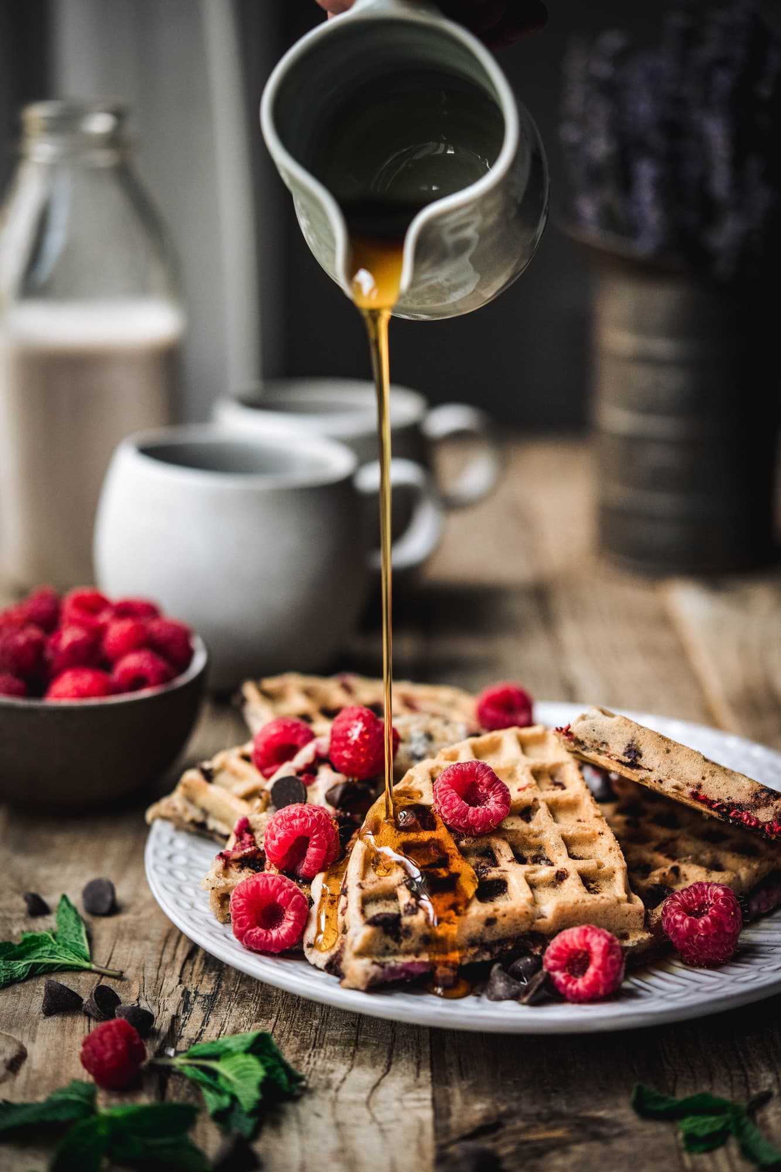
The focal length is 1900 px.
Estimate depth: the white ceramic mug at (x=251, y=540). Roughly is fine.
71 centimetres or so.
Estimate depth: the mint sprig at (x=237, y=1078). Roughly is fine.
48 centimetres or so.
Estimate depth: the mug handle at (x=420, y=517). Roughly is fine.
82 centimetres or so.
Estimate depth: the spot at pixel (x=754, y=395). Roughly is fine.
87 centimetres or so.
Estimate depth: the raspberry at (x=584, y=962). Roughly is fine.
49 centimetres or so.
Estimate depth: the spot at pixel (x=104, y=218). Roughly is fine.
83 centimetres or so.
